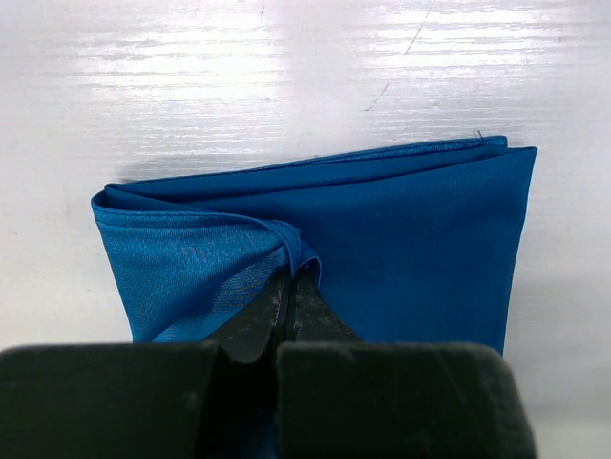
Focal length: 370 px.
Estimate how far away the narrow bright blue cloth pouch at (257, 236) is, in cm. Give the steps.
Physical size: about 16.7 cm
Edge pixels: (101, 232), (517, 244)
Size in the image = sqrt((517 - 101)^2 + (244 - 232)^2) = 416 px
Depth = focal length * physical size / size in the image = 370 * 16.7 / 416 = 14.9 cm
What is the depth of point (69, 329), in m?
0.18
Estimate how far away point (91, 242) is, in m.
0.16
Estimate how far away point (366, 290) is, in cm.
16.0
